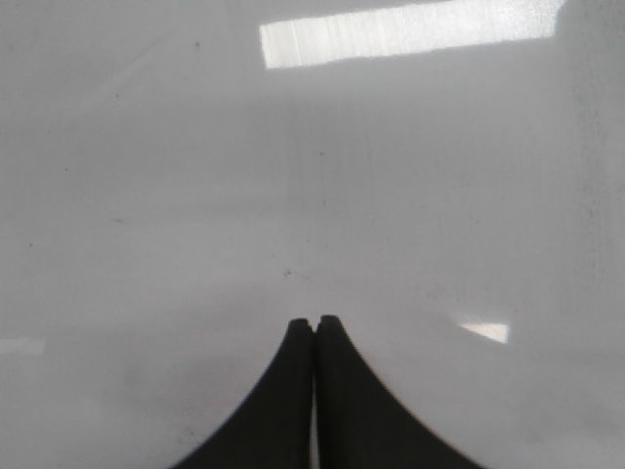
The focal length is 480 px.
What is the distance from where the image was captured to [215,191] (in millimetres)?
161

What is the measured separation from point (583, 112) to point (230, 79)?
0.111 metres

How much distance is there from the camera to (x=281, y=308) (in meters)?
0.156

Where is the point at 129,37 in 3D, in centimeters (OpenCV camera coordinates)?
(-6.5, -6.4, 16.7)

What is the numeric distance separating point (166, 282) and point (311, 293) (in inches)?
1.95

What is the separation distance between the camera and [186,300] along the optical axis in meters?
0.161

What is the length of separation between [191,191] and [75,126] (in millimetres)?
49

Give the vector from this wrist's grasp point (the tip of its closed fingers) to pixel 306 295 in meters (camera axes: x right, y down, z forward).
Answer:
(-0.004, -0.009, 0.038)

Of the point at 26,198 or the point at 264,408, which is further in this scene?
the point at 26,198

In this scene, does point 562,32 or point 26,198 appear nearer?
point 562,32

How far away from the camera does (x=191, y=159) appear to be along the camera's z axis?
0.532 ft

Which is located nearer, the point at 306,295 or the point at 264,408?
the point at 264,408

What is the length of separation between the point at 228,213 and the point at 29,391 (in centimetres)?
9.3

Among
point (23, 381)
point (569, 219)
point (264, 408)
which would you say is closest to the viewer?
point (264, 408)

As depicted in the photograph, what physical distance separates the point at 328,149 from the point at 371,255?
3.7 centimetres

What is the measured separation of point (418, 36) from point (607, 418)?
12.8cm

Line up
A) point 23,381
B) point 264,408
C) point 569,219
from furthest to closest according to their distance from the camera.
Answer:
point 23,381 > point 569,219 > point 264,408

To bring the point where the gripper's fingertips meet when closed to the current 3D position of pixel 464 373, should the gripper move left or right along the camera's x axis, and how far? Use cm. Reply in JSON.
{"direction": "right", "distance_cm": 4.5}

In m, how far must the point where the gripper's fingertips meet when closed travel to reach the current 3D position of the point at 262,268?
0.048

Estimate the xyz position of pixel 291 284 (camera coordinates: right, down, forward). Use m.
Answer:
(-0.008, 0.020, 0.156)

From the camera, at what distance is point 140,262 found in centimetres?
16.4

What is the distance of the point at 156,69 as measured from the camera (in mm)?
165

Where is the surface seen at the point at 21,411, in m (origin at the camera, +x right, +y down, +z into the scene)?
(-0.102, 0.065, 0.167)

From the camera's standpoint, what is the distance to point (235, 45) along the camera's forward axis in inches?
6.34

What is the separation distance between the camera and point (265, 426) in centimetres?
7.1

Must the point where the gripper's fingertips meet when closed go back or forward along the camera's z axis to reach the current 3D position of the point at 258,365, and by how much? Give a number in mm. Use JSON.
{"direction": "forward", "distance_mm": 39}

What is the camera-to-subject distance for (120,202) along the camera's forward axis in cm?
16.5
